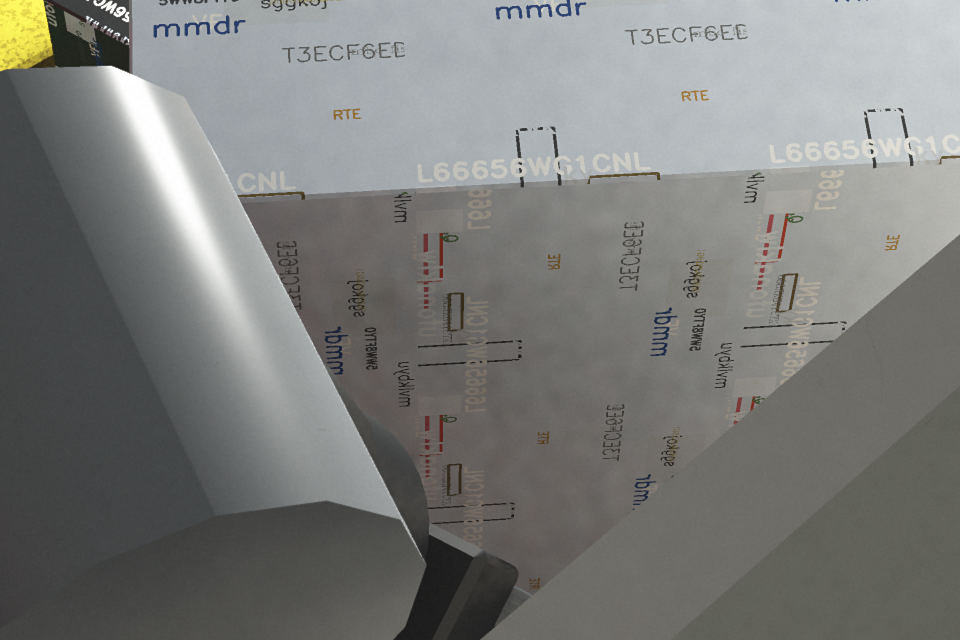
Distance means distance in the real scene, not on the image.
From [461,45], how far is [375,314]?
6.5cm

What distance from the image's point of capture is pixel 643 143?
0.597m

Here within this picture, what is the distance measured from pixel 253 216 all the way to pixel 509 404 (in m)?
0.102

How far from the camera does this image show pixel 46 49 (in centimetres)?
92.9

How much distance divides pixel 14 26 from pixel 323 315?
346 mm

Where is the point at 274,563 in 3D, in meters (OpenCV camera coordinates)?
(-0.030, 0.035, 0.399)

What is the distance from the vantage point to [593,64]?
0.609 metres

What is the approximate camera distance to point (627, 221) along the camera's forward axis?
0.605m

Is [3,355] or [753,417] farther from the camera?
[753,417]

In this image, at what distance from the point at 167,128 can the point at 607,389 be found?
0.810ft

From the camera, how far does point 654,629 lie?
422mm

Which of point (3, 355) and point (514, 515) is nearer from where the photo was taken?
point (3, 355)

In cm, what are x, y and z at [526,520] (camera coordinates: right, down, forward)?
(1.2, 5.2, 71.4)

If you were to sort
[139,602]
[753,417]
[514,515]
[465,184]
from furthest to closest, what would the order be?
[514,515] > [465,184] > [753,417] > [139,602]

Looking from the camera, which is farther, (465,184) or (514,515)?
(514,515)

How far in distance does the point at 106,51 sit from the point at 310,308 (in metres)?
0.203

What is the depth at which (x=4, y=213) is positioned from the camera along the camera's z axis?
408 millimetres

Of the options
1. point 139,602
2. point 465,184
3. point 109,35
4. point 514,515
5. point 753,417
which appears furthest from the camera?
point 109,35

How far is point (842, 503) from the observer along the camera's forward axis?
0.441m

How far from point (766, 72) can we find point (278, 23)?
4.32 inches

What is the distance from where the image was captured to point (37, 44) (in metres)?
0.930

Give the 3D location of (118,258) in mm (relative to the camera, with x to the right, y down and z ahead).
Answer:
(-54, -9, 406)

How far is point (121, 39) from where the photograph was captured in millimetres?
790
